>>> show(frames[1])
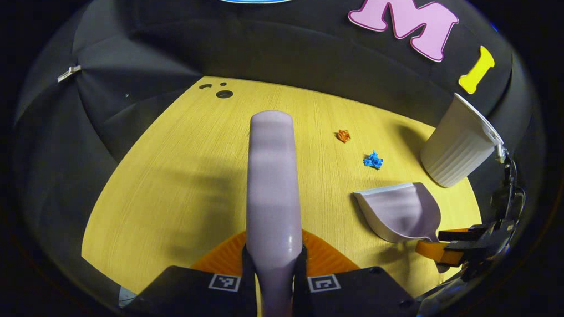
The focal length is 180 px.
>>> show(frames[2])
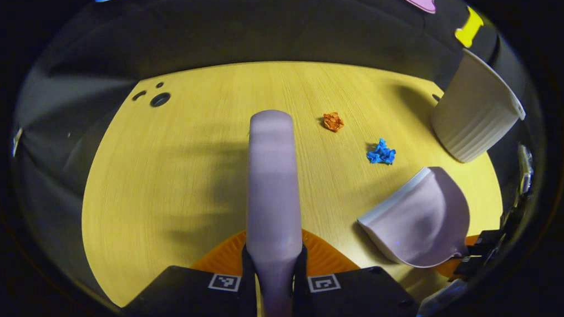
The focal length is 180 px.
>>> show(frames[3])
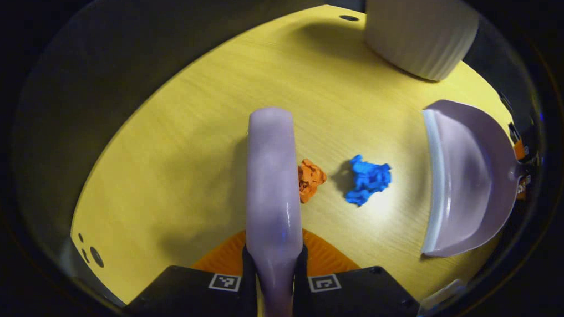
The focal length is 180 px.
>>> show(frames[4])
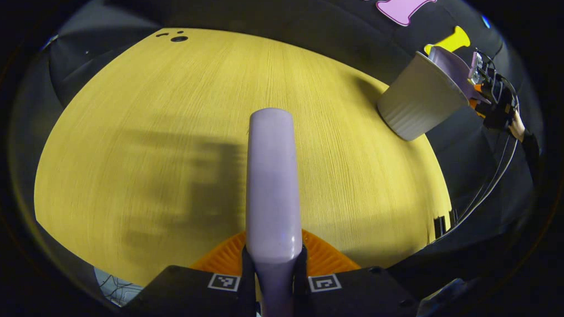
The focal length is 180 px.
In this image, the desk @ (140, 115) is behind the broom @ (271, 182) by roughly 10.4 cm.
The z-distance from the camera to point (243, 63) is 37.9 cm.
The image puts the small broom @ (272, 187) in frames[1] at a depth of 11.8 cm.
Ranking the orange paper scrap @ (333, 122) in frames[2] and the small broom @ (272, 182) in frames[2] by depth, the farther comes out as the orange paper scrap.
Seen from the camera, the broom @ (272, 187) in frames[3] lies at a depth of 11.8 cm.
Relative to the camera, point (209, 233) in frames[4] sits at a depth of 18.5 cm.
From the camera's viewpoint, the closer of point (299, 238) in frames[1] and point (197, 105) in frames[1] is point (299, 238) in frames[1].
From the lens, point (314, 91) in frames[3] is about 20.9 cm away.
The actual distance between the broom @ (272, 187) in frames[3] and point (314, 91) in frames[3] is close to 15.7 cm.
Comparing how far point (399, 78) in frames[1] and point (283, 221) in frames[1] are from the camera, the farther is point (399, 78) in frames[1].
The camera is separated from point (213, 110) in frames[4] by 28.0 cm.
